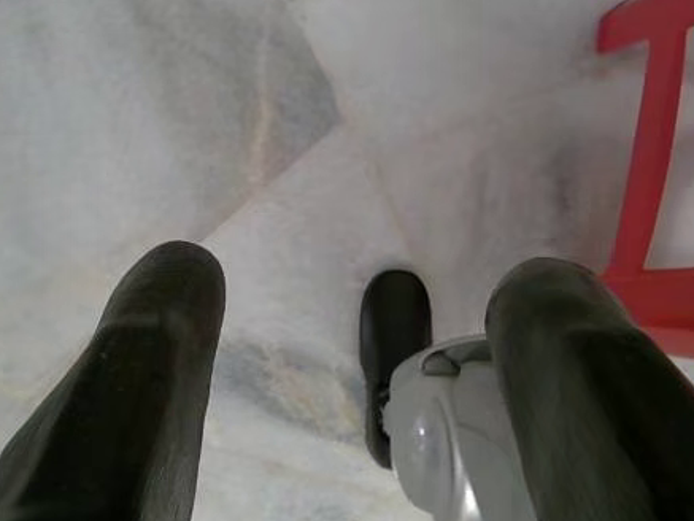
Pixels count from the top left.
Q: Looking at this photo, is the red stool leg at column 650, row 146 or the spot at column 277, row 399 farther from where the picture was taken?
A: The spot at column 277, row 399
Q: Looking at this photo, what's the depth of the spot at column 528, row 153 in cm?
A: 64.5 centimetres
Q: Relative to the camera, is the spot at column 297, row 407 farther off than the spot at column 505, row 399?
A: Yes
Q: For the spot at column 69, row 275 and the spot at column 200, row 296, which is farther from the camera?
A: The spot at column 69, row 275
